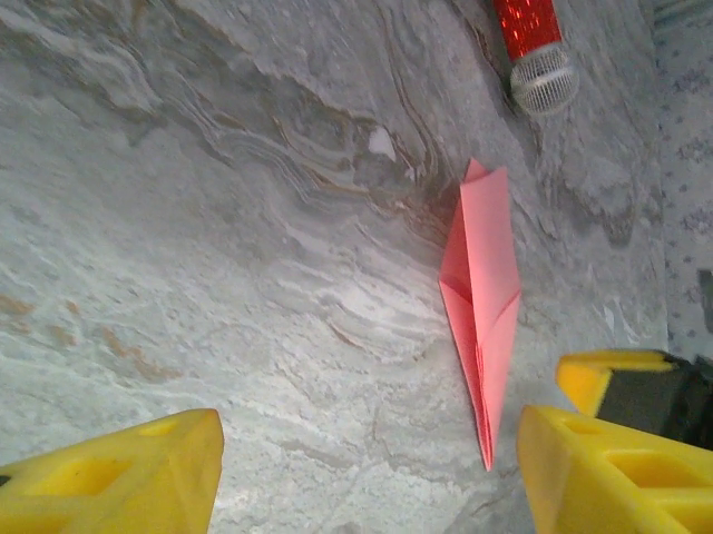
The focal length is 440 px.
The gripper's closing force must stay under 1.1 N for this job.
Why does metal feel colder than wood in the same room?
Metal conducts heat away from your skin faster than wood does.
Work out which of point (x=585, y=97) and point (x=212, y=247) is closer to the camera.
point (x=212, y=247)
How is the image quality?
Slightly soft and grainy.
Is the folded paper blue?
No, it's pink.
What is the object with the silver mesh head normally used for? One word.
Singing
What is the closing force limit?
The closing force must stay under 1.1 N.
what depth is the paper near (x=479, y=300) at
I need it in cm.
27.8
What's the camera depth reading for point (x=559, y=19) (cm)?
43.7
